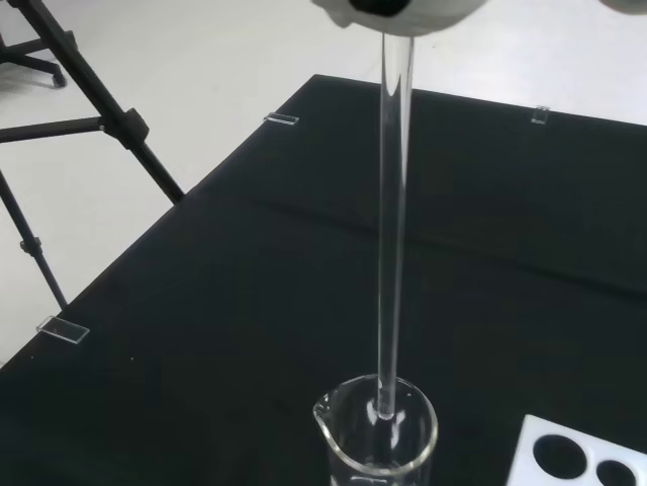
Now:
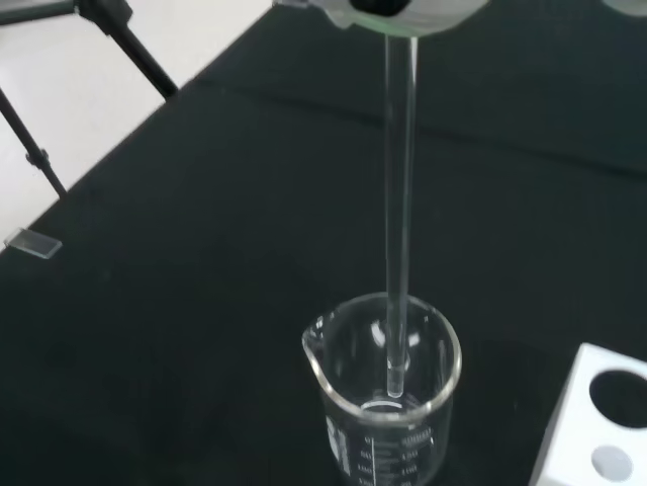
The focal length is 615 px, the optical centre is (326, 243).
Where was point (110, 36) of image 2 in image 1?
[130, 150]
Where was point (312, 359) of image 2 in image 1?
[323, 425]
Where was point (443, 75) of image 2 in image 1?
[412, 189]
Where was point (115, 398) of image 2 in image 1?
[143, 465]
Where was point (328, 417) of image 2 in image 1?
[332, 476]
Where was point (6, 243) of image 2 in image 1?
[39, 329]
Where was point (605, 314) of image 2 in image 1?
[547, 393]
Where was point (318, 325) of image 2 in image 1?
[326, 400]
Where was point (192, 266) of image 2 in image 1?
[205, 351]
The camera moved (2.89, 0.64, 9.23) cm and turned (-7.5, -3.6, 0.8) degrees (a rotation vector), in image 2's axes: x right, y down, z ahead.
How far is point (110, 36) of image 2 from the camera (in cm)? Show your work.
Match in image 1: (130, 150)
Lens distortion: small
Corrected for the turn = (130, 150) rotated by (7.5, 3.6, -0.8) degrees = (165, 71)
Shift in x = 165 − 110 = 55 px
Pixels from centre = 165 − 326 = -161 px
Depth = (focal length × move right − pixels from centre × move ahead) / shift = (615 × 2.89 − (-161) × 9.23) / 55 = (1777.35 − (-1486.03)) / 55 = 3263.38 / 55 = 59.3 cm
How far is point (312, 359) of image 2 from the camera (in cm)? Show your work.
Match in image 1: (323, 425)
Lens distortion: small
Corrected for the turn = (323, 425) rotated by (7.5, 3.6, -0.8) degrees = (363, 340)
Shift in x = 363 − 312 = 51 px
Pixels from centre = 363 − 326 = 37 px
Depth = (focal length × move right − pixels from centre × move ahead) / shift = (615 × 2.89 − 37 × 9.23) / 51 = (1777.35 − 341.51) / 51 = 1435.84 / 51 = 28.2 cm
